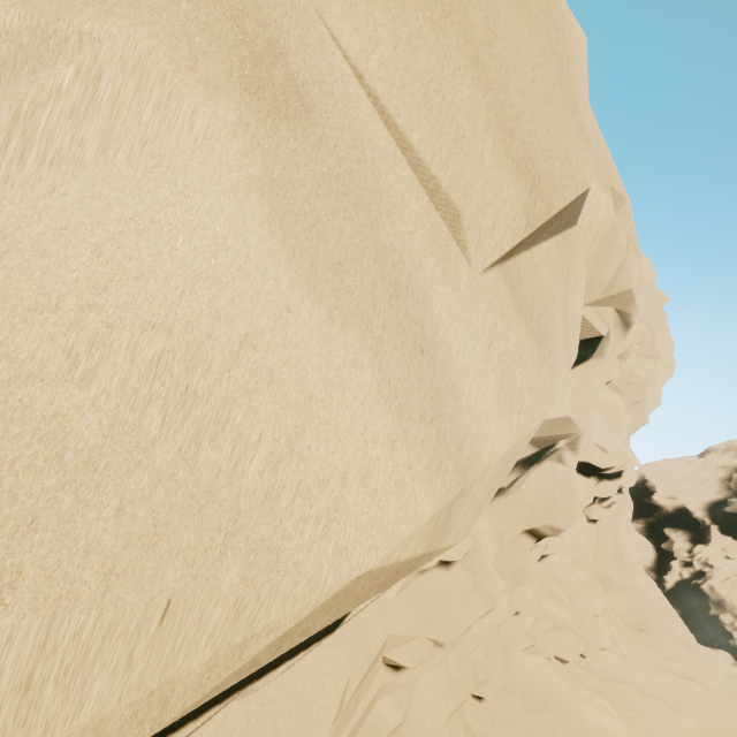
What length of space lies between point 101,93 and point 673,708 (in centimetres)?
2321

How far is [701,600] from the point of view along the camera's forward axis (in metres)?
60.0

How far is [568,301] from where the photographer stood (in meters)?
2.98

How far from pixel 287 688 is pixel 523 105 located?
490 centimetres

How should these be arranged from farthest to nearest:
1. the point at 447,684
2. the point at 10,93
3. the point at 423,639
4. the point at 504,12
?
the point at 447,684 > the point at 423,639 > the point at 504,12 > the point at 10,93

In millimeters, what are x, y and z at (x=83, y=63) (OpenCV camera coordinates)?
(-805, -860, 1041)

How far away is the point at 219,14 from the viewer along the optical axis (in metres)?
1.25

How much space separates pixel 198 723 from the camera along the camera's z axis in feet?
8.45

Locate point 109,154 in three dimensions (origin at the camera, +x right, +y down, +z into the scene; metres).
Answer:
(-0.76, -0.63, 1.09)

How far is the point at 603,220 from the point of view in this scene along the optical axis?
4.00 m

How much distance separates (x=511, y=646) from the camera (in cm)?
1067

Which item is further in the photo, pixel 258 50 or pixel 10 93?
pixel 258 50

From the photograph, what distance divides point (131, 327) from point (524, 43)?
8.91 feet

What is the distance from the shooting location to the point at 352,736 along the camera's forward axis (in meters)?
4.90

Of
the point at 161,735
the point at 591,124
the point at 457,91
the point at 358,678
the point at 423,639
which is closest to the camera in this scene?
the point at 457,91

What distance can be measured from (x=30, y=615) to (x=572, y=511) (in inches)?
345

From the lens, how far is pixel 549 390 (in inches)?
84.4

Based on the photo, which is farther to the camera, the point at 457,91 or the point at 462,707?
the point at 462,707

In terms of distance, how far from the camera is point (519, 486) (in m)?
7.12

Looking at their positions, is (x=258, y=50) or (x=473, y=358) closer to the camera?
(x=258, y=50)

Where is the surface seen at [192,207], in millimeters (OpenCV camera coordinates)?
(-530, -485, 1112)

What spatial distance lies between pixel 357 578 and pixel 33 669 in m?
0.88

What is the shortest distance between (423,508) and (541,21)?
3118 millimetres
